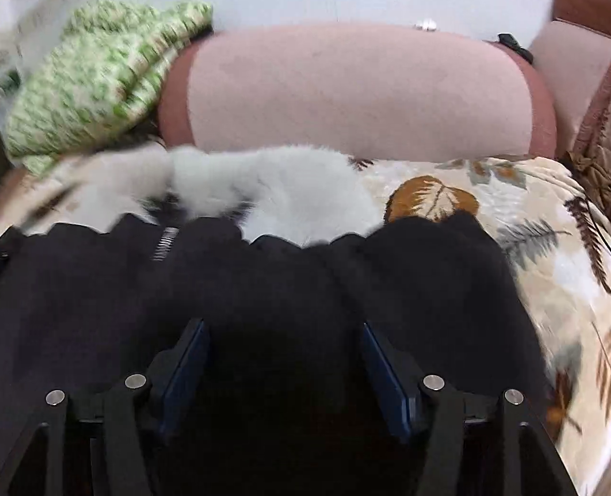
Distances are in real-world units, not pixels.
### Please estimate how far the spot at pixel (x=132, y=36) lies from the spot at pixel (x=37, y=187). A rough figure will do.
approximately 38 cm

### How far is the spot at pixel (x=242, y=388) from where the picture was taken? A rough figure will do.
approximately 10 cm

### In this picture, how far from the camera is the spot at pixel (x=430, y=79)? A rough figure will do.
approximately 39 cm

